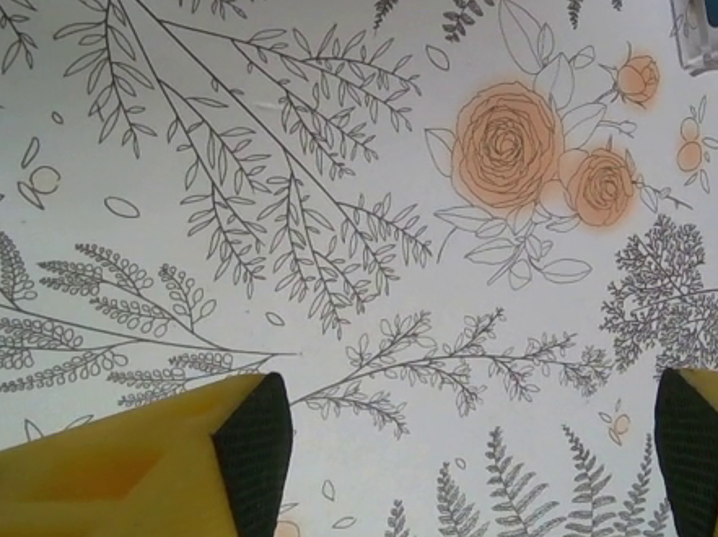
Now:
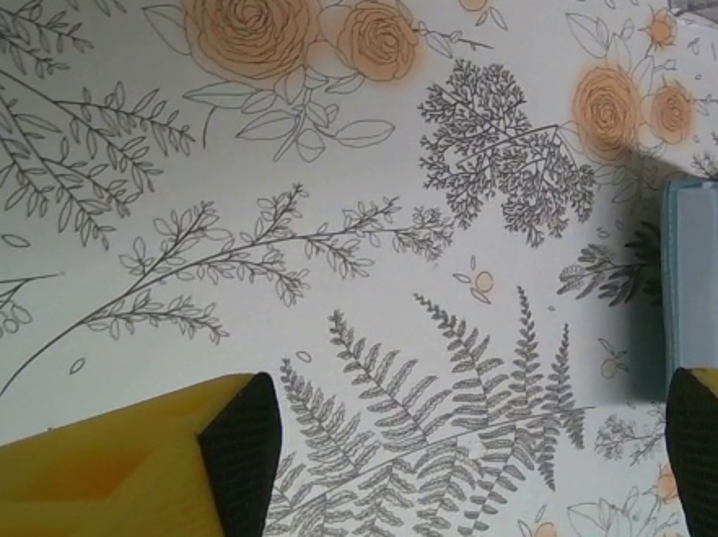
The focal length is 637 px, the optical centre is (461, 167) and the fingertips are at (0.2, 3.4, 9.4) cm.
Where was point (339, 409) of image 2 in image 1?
[474, 515]
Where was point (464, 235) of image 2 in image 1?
[619, 378]
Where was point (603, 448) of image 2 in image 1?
out of view
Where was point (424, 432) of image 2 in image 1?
out of view
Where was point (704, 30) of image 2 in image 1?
out of view
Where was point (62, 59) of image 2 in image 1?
[352, 165]
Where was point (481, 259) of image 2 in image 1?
[625, 403]
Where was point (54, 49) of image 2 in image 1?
[348, 156]
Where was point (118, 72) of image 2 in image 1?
[390, 184]
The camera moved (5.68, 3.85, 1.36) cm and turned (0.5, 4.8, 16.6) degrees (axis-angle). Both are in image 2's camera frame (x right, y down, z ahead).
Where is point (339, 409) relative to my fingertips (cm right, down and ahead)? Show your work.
Match in image 1: (474, 515)
Lens distortion: small
Corrected for the turn = (474, 515) rotated by (-0.5, -4.8, -16.6) degrees = (521, 510)
Shift in x = 521 − 339 = 182 px
Pixels from centre = 521 − 461 = 60 px
Depth = (focal length × move right − pixels from centre × move ahead) / shift = (637 × 5.68 − 60 × 1.36) / 182 = (3618.16 − 81.6) / 182 = 3536.56 / 182 = 19.4 cm
Right of the camera = (x − centre x) × depth / focal length = (339 − 461) × 19.4 / 637 = -3.7 cm
Down from the camera = (y − centre y) × depth / focal length = (409 − 167) × 19.4 / 637 = 7.4 cm
Offset = (right, down, depth) − fingertips = (-3.7, 7.4, 19.4) − (0.2, 3.4, 9.4) = (-3.9, 4.0, 10.0) cm
Would the fingertips close on that exact spot? no
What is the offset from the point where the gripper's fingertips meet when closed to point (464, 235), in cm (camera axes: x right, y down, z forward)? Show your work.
Match in image 1: (619, 378)
Lens distortion: small
Corrected for the turn = (619, 378) rotated by (-0.5, -4.8, -16.6) degrees = (618, 334)
Shift in x = 618 − 464 = 154 px
Pixels from centre = 618 − 461 = 157 px
Depth = (focal length × move right − pixels from centre × move ahead) / shift = (637 × 5.68 − 157 × 1.36) / 154 = (3618.16 − 213.52) / 154 = 3404.64 / 154 = 22.1 cm
Right of the camera = (x − centre x) × depth / focal length = (464 − 461) × 22.1 / 637 = 0.1 cm
Down from the camera = (y − centre y) × depth / focal length = (235 − 167) × 22.1 / 637 = 2.4 cm
Offset = (right, down, depth) − fingertips = (0.1, 2.4, 22.1) − (0.2, 3.4, 9.4) = (-0.1, -1.0, 12.7) cm
Would the fingertips close on that exact spot? no
